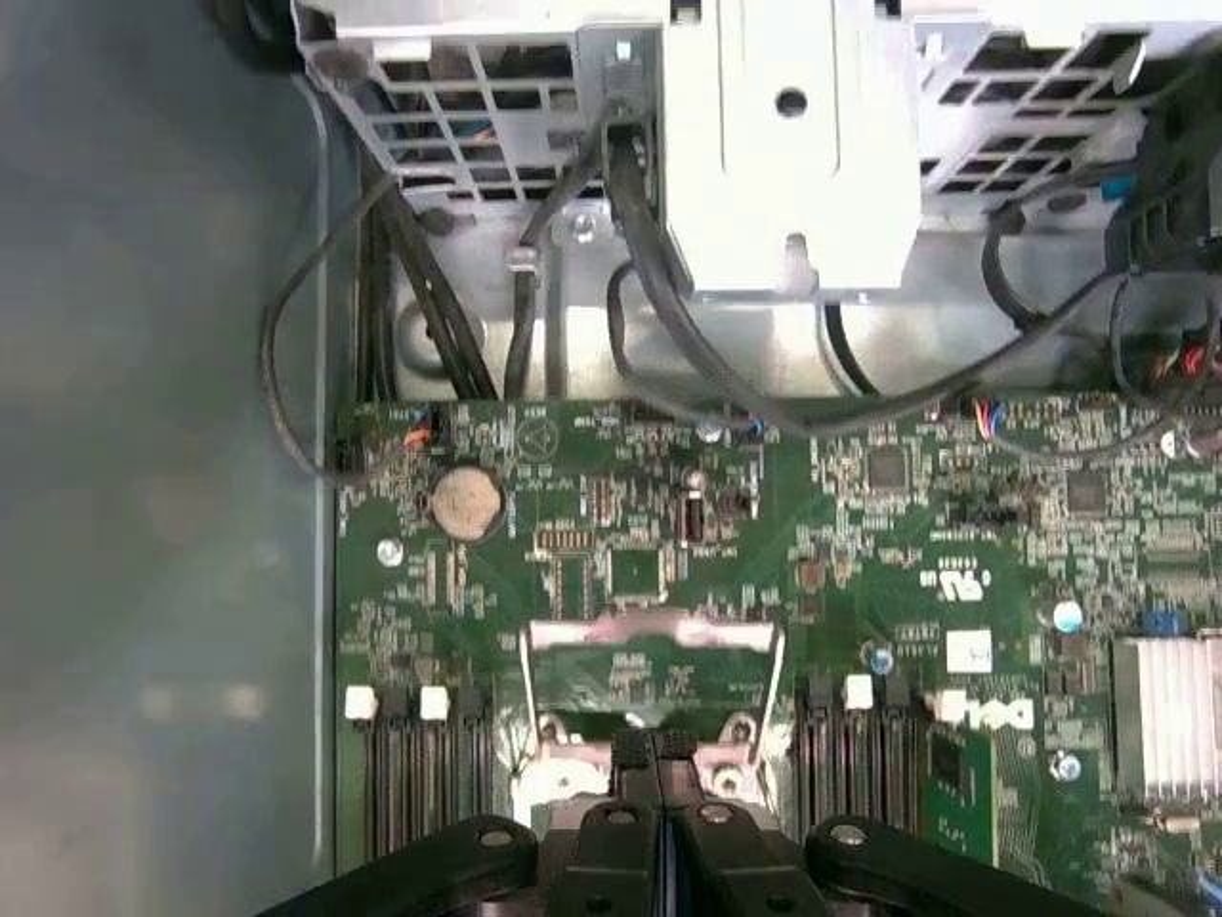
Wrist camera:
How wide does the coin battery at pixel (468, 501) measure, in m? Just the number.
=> 0.021
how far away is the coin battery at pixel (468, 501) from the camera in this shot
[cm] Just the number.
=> 21.7
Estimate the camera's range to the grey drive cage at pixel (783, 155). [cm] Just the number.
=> 14.3
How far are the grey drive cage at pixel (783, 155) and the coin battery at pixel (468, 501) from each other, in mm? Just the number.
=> 125
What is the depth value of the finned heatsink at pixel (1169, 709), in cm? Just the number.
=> 20.7
